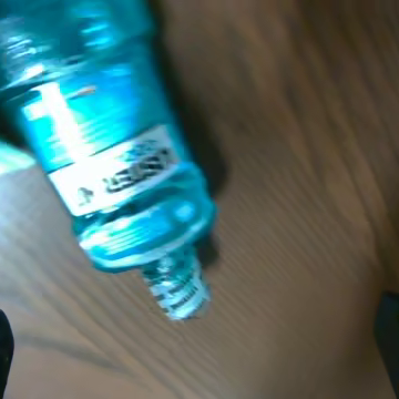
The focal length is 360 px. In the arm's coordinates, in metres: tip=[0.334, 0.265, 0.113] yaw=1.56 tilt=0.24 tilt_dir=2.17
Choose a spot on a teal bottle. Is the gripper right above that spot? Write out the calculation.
Teal bottle: pixel (96, 145)
Spot straight below the gripper: (147, 223)
Error right in the image ≈ -0.021 m
Error up in the image ≈ 0.037 m
Image right, in the arm's axes = (cos(yaw), sin(yaw)) = (cos(1.56), sin(1.56)) = (0.011, 1.000)
Image up, in the arm's axes = (-sin(yaw), cos(yaw)) = (-1.000, 0.011)
Move = error right * image right + error up * image up = -0.021 * (0.011, 1.000) + 0.037 * (-1.000, 0.011) = (-0.037, -0.021) m
Goal = tip + move = (0.334, 0.265) + (-0.037, -0.021) = (0.297, 0.244) m
Distance to move = sqrt((-0.037)^2 + (-0.021)^2) = 0.043 m
Lined up (within 0.02 m)? 0.043 >= 0.02, so no
